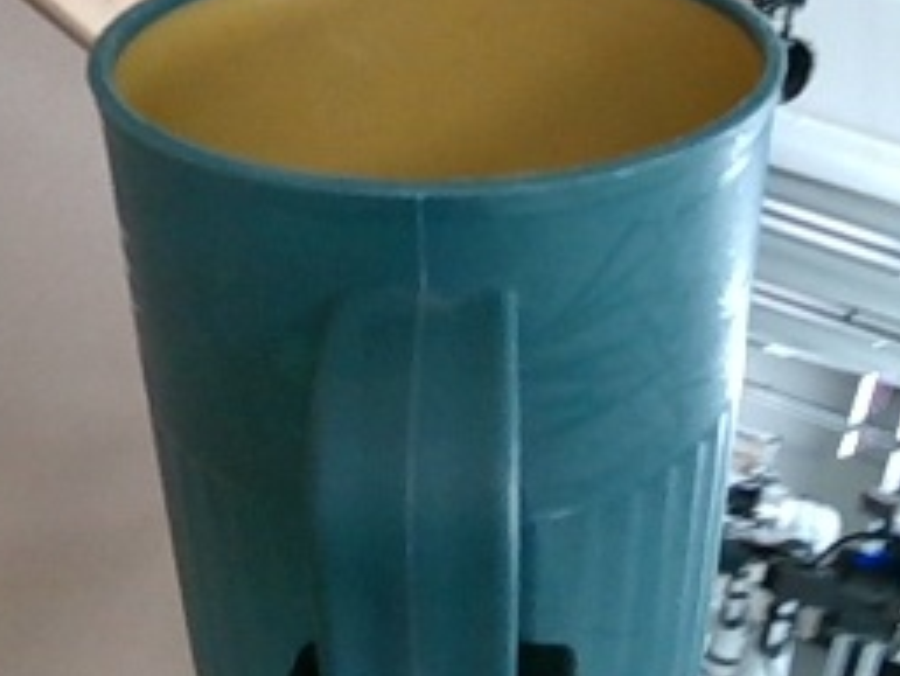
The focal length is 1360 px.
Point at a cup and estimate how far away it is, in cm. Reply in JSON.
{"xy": [442, 183], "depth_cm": 12.9}
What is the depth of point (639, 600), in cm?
15.7
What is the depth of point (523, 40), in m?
0.196
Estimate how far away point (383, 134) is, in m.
0.195
